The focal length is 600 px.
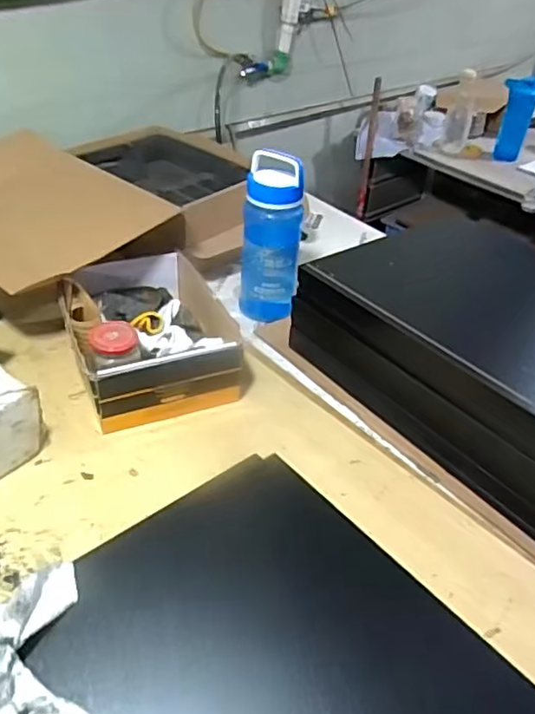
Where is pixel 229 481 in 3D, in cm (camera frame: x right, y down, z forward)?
(-3.8, 12.3, 60.0)

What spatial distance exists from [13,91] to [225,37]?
550 millimetres

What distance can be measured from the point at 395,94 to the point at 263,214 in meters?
1.432

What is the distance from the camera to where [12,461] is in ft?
2.511

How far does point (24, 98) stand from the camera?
1333 millimetres

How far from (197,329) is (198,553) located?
0.460m

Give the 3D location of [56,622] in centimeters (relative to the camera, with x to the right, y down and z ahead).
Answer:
(-16.5, 20.8, 47.4)

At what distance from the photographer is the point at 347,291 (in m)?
0.871

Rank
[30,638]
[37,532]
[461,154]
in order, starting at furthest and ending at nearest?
[461,154], [37,532], [30,638]

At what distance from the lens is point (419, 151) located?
2006 millimetres

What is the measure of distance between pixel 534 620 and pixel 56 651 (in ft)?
1.610

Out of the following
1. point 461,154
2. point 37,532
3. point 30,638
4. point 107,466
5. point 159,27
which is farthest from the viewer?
point 461,154

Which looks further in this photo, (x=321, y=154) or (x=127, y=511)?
(x=321, y=154)

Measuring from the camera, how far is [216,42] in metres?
1.517

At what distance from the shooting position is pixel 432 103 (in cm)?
220.6

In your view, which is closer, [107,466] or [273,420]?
[107,466]

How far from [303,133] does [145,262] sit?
123.1cm

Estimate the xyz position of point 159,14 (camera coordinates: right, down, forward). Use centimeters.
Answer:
(-25.1, -79.4, 139.3)

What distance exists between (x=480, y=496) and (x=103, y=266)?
0.694m

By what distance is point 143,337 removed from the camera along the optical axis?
0.866 metres

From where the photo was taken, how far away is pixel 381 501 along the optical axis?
77.3 cm

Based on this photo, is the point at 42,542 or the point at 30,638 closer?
the point at 30,638

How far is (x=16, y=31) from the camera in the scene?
1.259 metres
